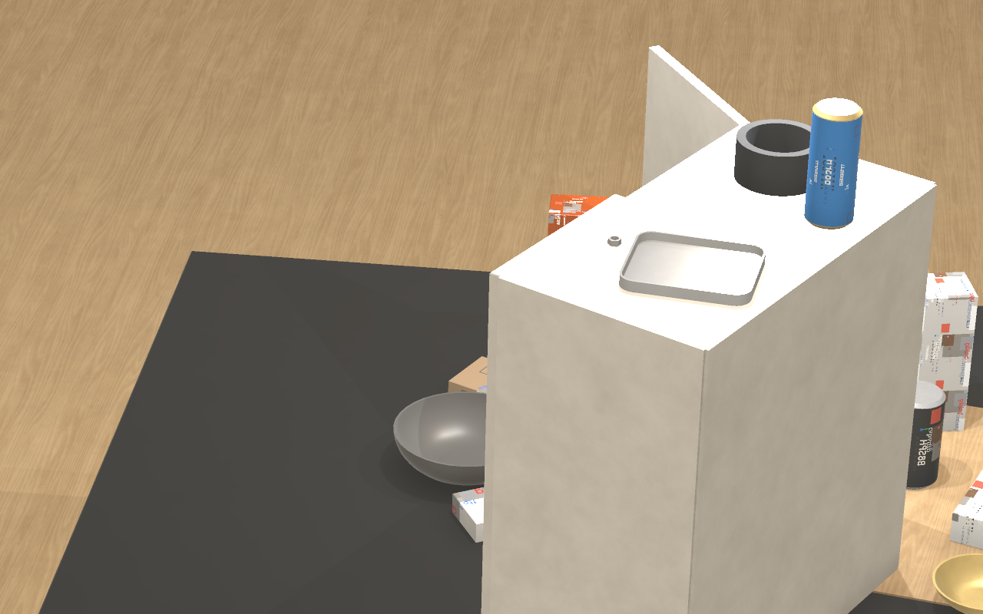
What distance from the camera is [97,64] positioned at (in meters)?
6.540

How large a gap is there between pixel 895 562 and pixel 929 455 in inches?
7.77

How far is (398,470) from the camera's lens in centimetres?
383.4

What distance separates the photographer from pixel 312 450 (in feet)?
12.707

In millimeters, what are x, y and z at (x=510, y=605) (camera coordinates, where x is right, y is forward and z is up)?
(21, 3378, -325)

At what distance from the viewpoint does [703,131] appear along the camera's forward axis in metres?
3.640

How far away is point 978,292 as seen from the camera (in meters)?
5.726

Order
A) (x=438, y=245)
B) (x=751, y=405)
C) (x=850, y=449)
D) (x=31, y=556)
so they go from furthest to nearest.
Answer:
(x=438, y=245) > (x=31, y=556) > (x=850, y=449) > (x=751, y=405)

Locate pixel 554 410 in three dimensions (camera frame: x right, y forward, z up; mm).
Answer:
(66, 3228, -108)

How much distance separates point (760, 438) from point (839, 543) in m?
0.306

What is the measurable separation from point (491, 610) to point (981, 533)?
25.82 inches

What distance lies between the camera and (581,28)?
22.195ft

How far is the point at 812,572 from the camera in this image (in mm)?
3454

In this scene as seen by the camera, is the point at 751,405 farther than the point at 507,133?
No

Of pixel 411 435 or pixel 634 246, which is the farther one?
pixel 411 435

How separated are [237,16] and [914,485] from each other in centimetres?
327.6

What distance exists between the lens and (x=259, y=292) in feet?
13.895
